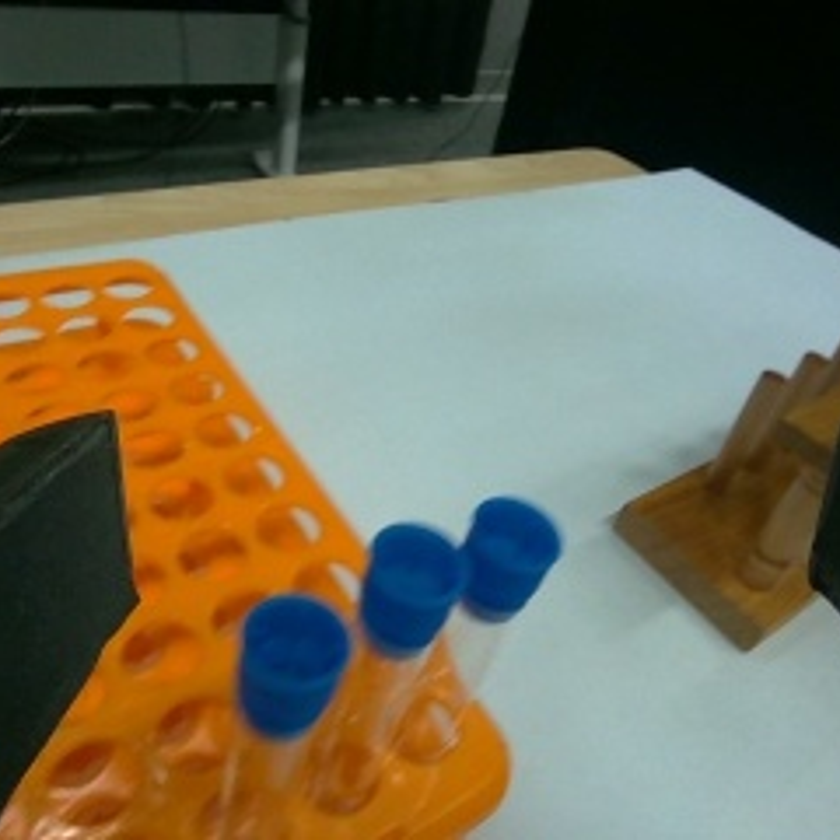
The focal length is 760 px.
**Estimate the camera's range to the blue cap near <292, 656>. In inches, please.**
about 4.3 in

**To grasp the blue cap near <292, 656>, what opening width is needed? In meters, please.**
about 0.015 m

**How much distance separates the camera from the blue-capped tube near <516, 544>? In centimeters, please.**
about 13.2 cm

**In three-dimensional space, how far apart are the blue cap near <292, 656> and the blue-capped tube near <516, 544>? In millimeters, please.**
about 44 mm

